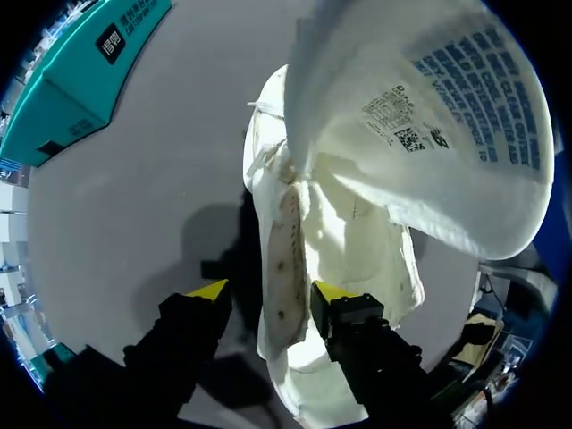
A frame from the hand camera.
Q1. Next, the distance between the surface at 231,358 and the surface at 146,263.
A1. 13.4 cm

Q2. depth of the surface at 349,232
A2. 15.1 cm

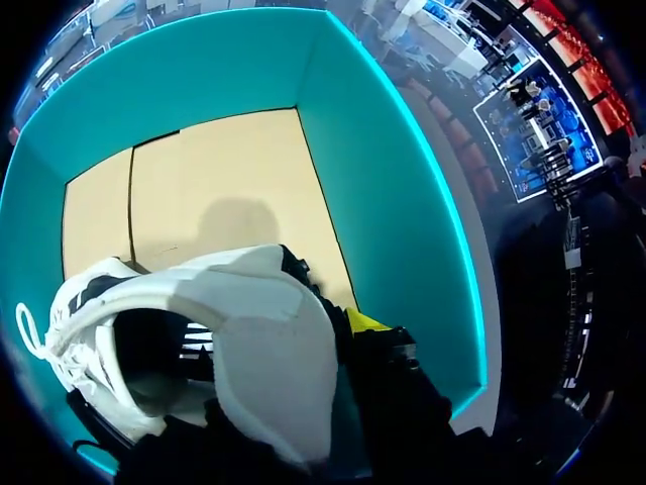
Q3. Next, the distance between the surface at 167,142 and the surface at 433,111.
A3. 46.3 cm

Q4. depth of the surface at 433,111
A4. 35.3 cm

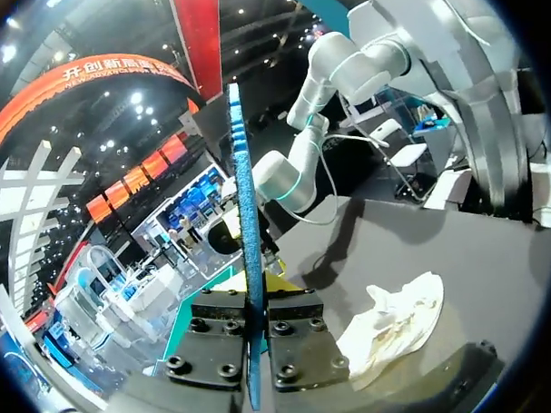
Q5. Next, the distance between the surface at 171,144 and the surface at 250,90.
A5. 440.3 cm

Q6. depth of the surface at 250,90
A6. 235.5 cm

